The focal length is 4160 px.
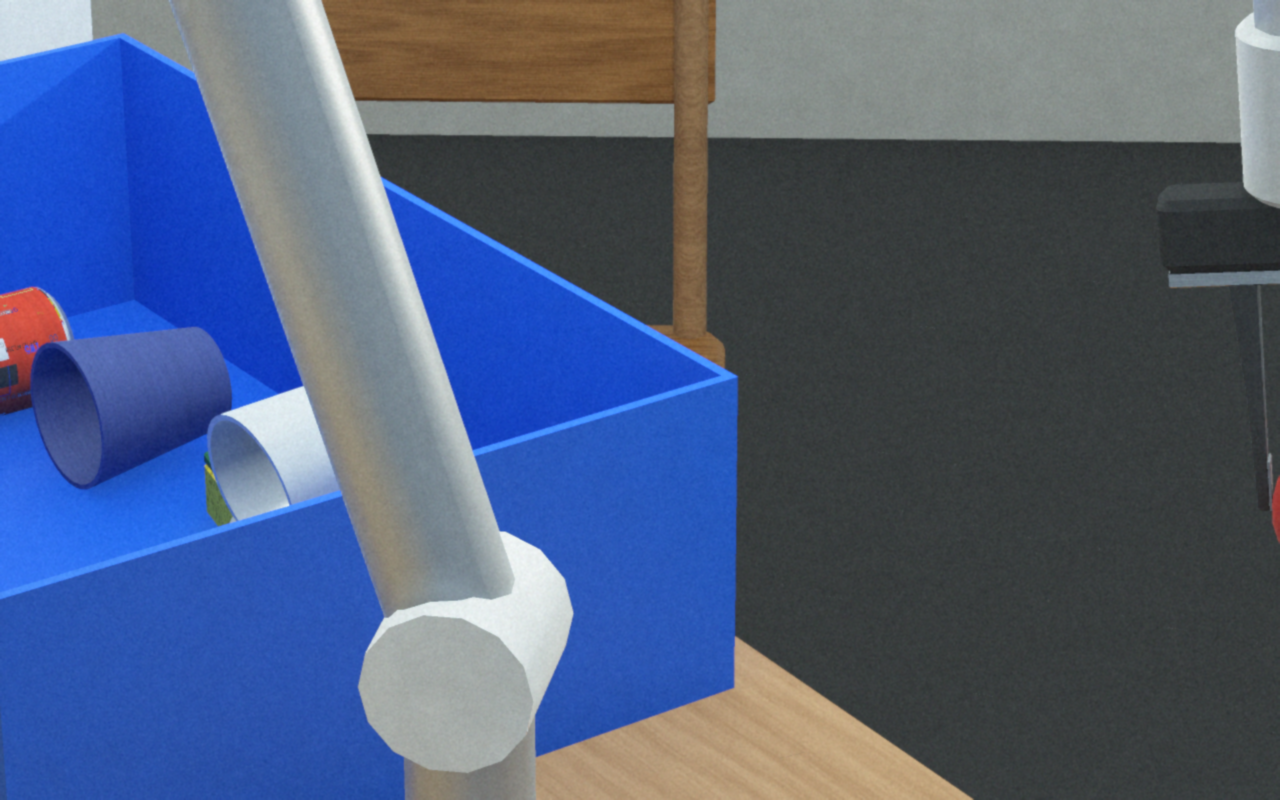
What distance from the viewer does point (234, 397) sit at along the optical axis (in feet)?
7.79

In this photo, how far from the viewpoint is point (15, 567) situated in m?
2.18

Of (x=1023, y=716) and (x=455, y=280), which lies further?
(x=1023, y=716)

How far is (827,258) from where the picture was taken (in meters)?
4.85

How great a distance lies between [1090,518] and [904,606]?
0.913ft

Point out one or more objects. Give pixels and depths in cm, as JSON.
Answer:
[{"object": "cup", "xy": [125, 399], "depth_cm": 223.2}]

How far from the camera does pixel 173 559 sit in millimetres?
1836

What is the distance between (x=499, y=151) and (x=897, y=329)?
71.8 cm

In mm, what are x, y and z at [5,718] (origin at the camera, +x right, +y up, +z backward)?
(-276, -139, -1811)

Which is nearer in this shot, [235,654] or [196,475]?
[235,654]

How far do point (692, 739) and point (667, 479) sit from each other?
13.1 centimetres

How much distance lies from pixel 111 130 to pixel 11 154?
0.07 metres

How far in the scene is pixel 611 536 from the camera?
78.16 inches

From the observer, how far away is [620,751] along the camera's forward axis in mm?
2011

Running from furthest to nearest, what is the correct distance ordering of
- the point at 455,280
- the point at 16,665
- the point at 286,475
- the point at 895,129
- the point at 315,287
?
the point at 895,129 > the point at 455,280 > the point at 286,475 > the point at 16,665 > the point at 315,287

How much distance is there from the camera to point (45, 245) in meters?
2.45

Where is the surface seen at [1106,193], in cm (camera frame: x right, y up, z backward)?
(56.5, 25.0, -503.5)

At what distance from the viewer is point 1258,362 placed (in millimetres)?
1576
